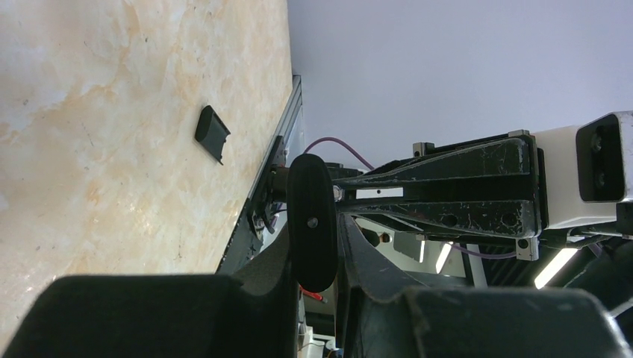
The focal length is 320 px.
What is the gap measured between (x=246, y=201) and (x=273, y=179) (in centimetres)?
8.4

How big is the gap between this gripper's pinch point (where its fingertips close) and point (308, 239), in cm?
5.5

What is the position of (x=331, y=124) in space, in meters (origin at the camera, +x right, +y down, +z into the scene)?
(0.024, -0.140, 0.839)

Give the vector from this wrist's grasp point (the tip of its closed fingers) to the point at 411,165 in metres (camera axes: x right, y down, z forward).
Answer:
(0.059, -0.028, 0.062)

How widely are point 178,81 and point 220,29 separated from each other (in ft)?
0.336

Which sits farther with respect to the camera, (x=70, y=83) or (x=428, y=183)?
(x=428, y=183)

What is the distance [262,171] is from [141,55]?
1.048 ft

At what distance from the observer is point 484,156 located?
195 mm

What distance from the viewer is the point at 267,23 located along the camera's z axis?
0.489 m

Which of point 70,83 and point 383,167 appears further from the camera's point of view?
point 383,167

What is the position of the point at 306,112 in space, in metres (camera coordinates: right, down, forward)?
(-0.039, -0.169, 0.824)

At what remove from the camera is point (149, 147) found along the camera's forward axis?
9.38 inches

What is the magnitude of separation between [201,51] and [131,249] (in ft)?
0.614

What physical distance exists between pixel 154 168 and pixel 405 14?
1.887ft

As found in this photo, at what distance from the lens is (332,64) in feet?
2.372

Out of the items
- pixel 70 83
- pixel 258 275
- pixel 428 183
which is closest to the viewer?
pixel 258 275

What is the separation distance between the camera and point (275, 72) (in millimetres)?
553

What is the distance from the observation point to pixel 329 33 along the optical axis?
0.674 meters

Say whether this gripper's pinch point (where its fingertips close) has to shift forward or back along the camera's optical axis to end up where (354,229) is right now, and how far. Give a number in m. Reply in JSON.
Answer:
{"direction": "back", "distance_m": 0.030}

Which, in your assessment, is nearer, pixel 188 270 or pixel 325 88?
pixel 188 270

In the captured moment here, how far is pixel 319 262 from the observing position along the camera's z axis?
96mm

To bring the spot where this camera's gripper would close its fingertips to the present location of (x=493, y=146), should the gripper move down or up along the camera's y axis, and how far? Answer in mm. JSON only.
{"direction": "up", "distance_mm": 39}

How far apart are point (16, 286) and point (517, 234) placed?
258mm

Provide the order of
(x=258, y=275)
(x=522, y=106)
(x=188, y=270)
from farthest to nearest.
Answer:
(x=522, y=106) > (x=188, y=270) > (x=258, y=275)

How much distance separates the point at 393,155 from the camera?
2.874 feet

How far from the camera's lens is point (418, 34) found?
651mm

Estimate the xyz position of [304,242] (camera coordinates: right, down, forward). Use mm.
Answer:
(-5, 19, 94)
